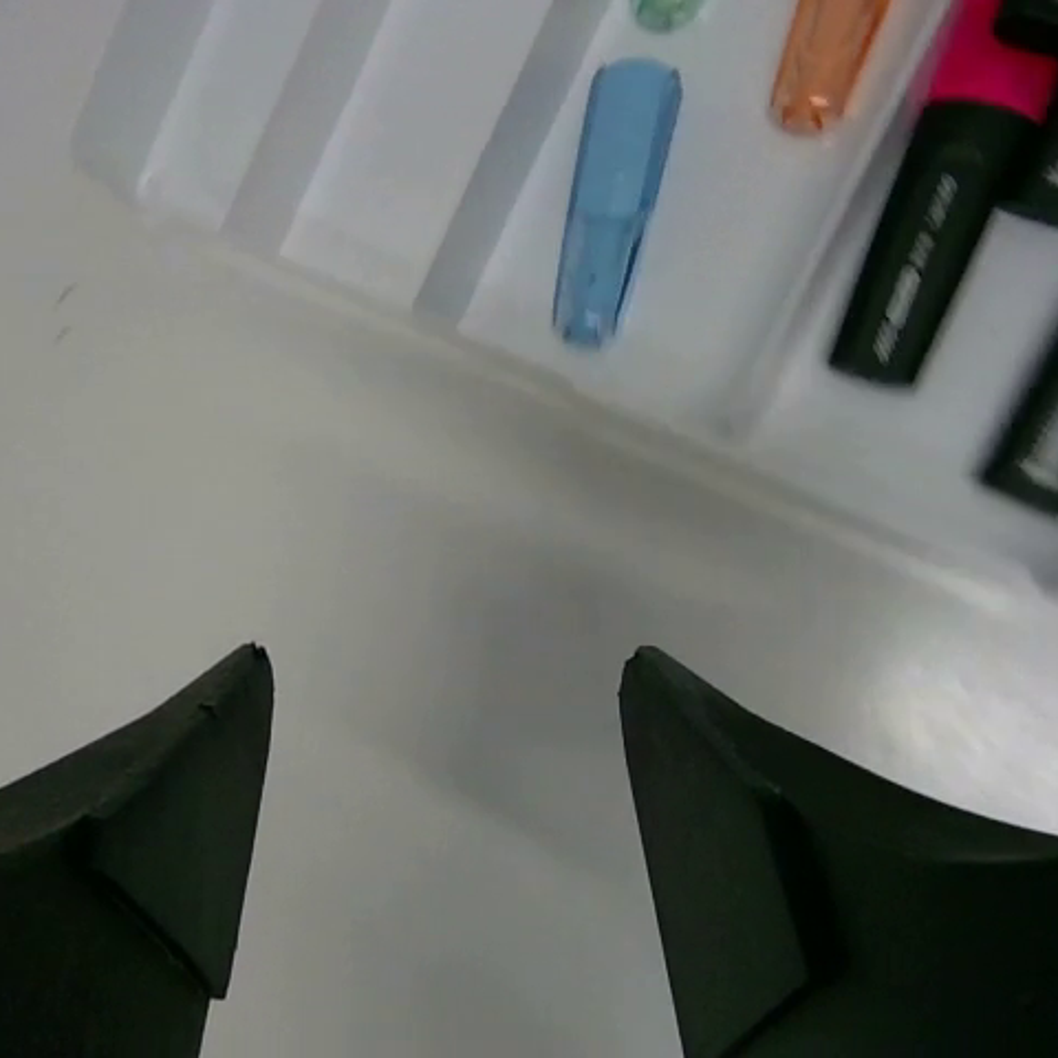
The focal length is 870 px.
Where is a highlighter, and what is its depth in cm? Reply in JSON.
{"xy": [988, 100], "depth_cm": 21.9}
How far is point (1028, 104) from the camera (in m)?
0.218
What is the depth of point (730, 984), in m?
0.093
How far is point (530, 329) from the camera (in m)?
0.277
